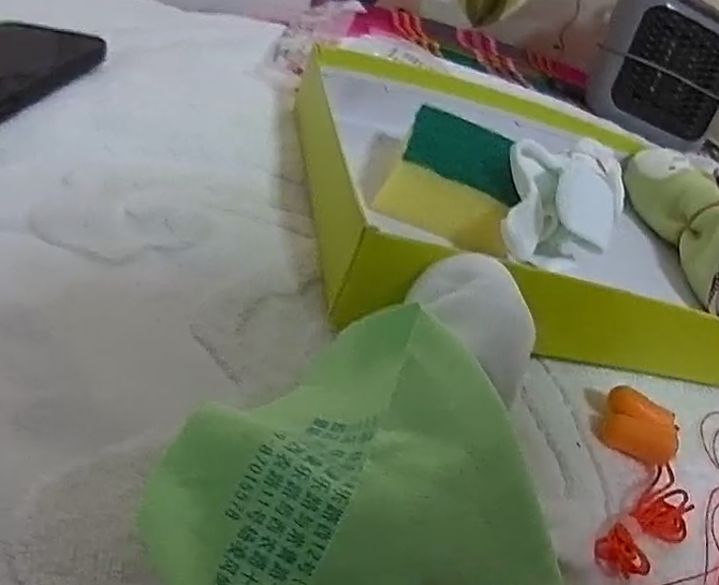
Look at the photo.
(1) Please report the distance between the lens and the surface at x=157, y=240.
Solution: 20.3 cm.
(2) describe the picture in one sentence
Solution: A shallow yellow-green box holding a green and yellow sponge, a white crumpled item and a pale green soft item sits on white fabric, with a light green printed piece in front and orange items with a red-orange cord beside it.
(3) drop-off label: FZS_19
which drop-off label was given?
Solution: FZS_19
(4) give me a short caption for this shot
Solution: Open lime box with sponge and soft items
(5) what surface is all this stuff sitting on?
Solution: White, quilted-looking fabric
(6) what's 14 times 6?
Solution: 84
